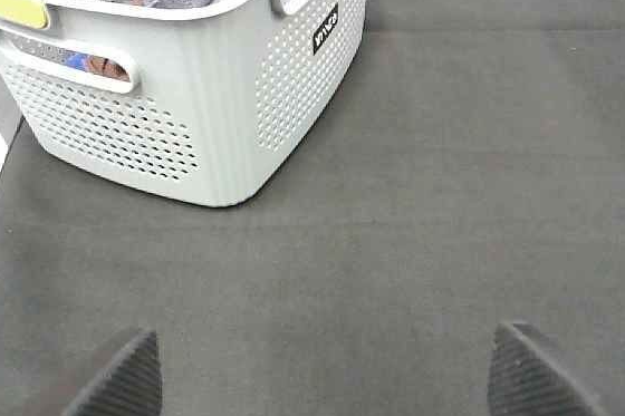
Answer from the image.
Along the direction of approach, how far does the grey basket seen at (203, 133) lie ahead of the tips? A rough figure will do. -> 0.31 m
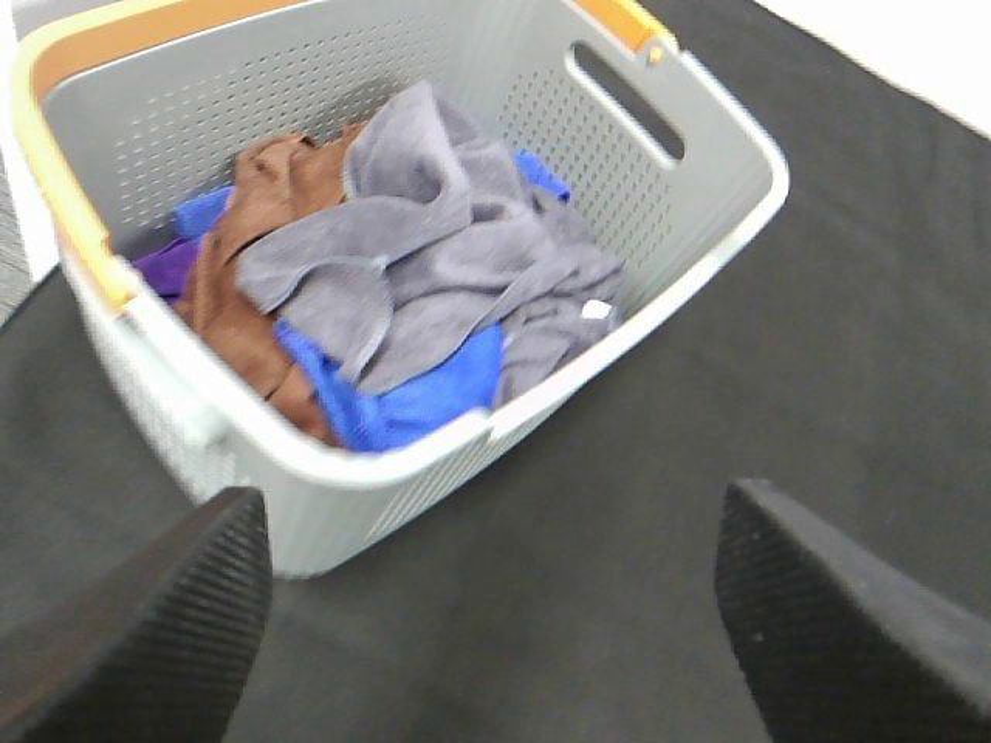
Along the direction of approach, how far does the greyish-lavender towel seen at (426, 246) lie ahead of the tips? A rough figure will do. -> 0.36 m
